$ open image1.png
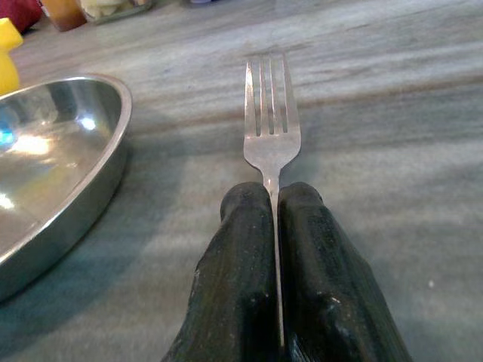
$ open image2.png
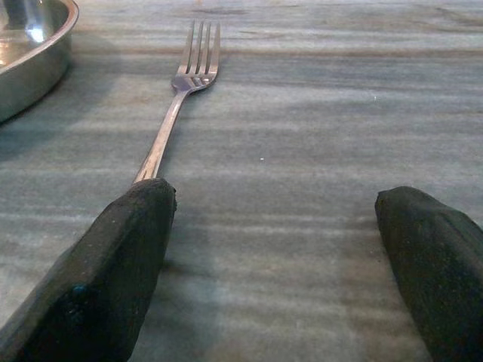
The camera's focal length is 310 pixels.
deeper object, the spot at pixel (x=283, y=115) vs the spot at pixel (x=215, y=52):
spot at pixel (x=215, y=52)
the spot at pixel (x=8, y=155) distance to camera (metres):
0.13
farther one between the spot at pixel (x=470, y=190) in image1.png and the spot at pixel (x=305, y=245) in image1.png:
spot at pixel (x=470, y=190) in image1.png
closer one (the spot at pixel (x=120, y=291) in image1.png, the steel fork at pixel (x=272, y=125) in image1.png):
spot at pixel (x=120, y=291) in image1.png
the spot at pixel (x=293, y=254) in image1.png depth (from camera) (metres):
0.07
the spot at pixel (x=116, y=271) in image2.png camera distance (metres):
0.06
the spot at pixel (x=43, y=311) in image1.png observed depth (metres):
0.11
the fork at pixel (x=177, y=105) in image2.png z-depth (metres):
0.15
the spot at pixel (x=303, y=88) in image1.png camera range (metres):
0.16
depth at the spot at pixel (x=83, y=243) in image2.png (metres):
0.06
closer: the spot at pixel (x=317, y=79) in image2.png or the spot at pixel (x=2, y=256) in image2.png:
spot at pixel (x=2, y=256) in image2.png
